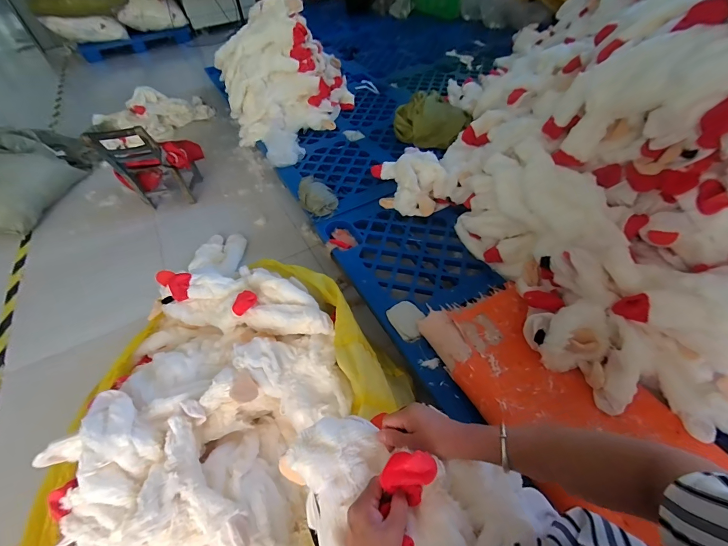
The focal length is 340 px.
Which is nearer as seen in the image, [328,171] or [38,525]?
[38,525]

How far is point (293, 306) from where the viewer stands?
988 millimetres

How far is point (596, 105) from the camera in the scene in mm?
993

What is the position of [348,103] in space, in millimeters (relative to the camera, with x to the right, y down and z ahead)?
(-96, -1083, 2180)

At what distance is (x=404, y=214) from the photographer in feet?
4.598

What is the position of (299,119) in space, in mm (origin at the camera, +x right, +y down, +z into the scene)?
(-377, -900, 2005)

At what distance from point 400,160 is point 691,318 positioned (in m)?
1.086

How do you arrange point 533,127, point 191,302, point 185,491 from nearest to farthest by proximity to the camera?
point 185,491, point 191,302, point 533,127

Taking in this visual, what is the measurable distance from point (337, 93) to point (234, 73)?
2.014 feet

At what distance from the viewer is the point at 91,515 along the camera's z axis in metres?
0.711

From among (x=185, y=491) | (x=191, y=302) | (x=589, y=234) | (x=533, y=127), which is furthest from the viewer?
(x=533, y=127)

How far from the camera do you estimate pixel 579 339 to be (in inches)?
33.95

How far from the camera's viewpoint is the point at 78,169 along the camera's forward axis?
6.686 ft

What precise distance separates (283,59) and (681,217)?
6.608ft

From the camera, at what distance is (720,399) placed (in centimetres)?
78.9

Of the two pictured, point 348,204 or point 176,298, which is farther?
point 348,204

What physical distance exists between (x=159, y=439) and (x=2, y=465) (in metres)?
0.652

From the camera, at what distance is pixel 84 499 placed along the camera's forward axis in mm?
719

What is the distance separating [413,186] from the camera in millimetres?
1372

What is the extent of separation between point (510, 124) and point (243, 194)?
134.4cm

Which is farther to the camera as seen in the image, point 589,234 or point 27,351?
point 27,351

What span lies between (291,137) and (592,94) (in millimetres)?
1353

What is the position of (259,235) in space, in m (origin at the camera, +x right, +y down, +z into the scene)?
(-0.497, -0.176, 1.619)
